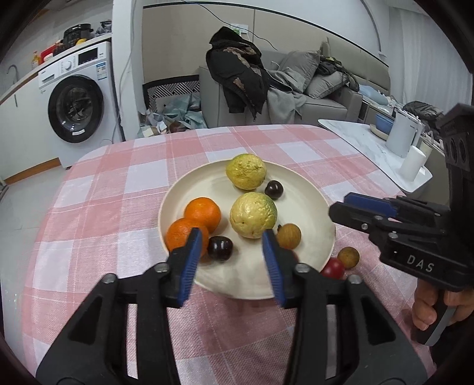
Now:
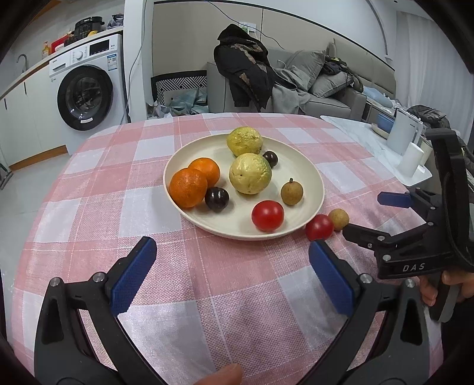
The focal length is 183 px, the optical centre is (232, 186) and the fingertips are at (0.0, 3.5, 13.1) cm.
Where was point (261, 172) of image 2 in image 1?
[265, 217]
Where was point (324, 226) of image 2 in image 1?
[334, 269]
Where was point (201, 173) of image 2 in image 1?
[200, 223]
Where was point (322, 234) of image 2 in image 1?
[333, 276]
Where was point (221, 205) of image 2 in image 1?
[225, 255]
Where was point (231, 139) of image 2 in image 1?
[231, 170]
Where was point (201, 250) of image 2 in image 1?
[208, 306]
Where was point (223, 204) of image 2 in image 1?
[227, 255]
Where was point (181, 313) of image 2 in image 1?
[193, 368]
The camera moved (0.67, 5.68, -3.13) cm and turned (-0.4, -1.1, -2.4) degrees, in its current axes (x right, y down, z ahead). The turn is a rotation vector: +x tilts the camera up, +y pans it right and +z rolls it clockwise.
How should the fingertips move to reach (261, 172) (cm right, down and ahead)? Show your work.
Same point in image 1: (265, 217)
Lens distortion: small
Without the rotation = (265, 217) rotated by (0.4, 1.1, 2.4) degrees = (267, 217)
Shift in y = 217 - 172 = 45 px
Pixels from centre = 217 - 186 = 31 px
Depth = (focal length * move down - pixels from centre * move ahead) / shift = (183 * 5.68 - 31 * (-3.13)) / 45 = (1039.44 - (-97.03)) / 45 = 1136.47 / 45 = 25.3 cm
Right of the camera = (x - centre x) * depth / focal length = (261 - 232) * 25.3 / 183 = 4.0 cm
Down from the camera = (y - centre y) * depth / focal length = (172 - 186) * 25.3 / 183 = -1.9 cm
From the fingertips = (right, down, depth) - fingertips = (4.0, -1.9, 25.3) - (0.0, 3.5, 13.1) = (4.0, -5.4, 12.2) cm
Is that point where the fingertips would close? no
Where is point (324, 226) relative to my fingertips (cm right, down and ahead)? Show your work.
Same point in image 1: (334, 269)
Lens distortion: too large to triangulate
Depth ≈ 20.6 cm
Right of the camera ≈ 11.6 cm
Down from the camera ≈ 5.1 cm
From the fingertips = (right, down, depth) - fingertips = (11.6, 5.1, 20.6) - (0.0, 3.5, 13.1) = (11.6, 1.6, 7.5) cm
Is that point where the fingertips would close? no
